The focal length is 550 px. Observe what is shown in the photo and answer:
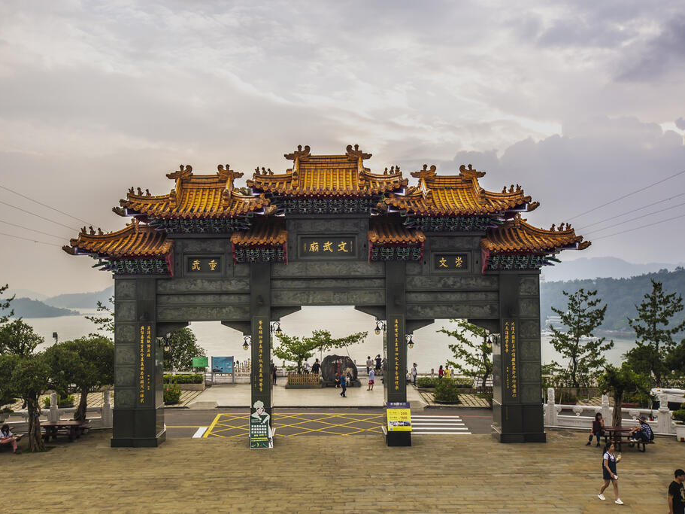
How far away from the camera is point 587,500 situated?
11639mm

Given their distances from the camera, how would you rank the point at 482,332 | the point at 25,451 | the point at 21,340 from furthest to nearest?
the point at 482,332 → the point at 21,340 → the point at 25,451

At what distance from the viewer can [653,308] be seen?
88.7 feet

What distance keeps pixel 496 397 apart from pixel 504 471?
3.61m

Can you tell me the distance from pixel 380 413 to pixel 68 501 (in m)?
12.7

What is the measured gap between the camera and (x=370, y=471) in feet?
44.7

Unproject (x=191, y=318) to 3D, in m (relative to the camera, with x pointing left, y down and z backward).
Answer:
(4.51, 1.84, -16.25)

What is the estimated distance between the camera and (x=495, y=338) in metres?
17.0

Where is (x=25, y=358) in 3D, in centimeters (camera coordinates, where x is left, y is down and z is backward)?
(937, 300, -1601)

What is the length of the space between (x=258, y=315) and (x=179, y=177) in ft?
16.6

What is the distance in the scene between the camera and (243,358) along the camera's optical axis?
186ft

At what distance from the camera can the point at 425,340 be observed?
77053mm

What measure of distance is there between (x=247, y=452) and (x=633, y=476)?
993 centimetres

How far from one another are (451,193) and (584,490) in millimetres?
8933

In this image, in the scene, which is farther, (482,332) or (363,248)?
(482,332)

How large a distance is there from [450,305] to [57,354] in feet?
38.7

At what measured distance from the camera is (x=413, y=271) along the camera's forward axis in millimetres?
16564

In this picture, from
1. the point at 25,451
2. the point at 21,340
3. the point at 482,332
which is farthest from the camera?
the point at 482,332

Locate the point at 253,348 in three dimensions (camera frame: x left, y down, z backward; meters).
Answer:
(2.64, 2.71, -16.10)

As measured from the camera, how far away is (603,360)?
25.9m

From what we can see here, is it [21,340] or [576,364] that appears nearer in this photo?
[21,340]

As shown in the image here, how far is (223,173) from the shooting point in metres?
17.4
